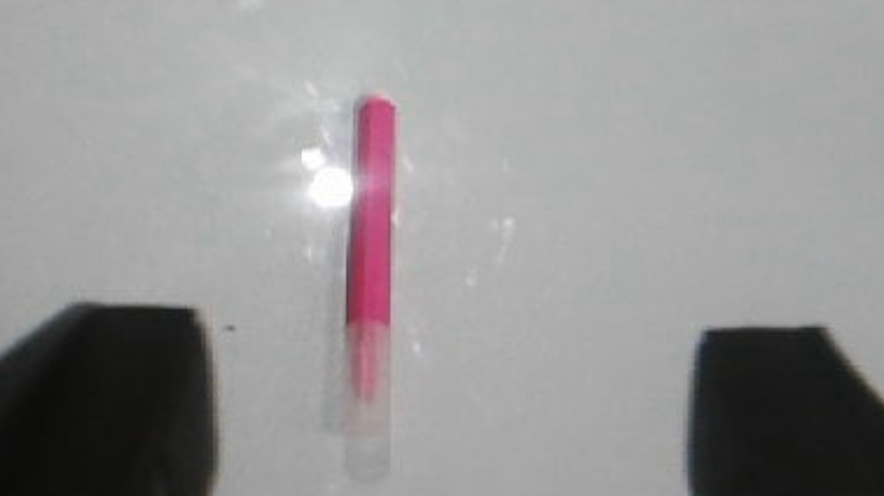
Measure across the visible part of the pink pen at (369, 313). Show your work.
Physical size ~ 14.0 cm
Edge pixels: (366, 478), (373, 97)
Size in pixels = sqrt((373 - 366)**2 + (478 - 97)**2) = 381 px
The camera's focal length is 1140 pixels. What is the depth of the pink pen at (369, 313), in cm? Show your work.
Distance = focal length * physical size / size in pixels = 1140 * 14.0 / 381 = 41.9 cm
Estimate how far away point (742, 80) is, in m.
0.463
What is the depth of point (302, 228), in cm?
41.7
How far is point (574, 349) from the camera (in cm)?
39.7
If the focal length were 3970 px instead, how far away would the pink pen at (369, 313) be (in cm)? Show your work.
Distance = focal length * physical size / size in pixels = 3970 * 14.0 / 381 = 145.9 cm
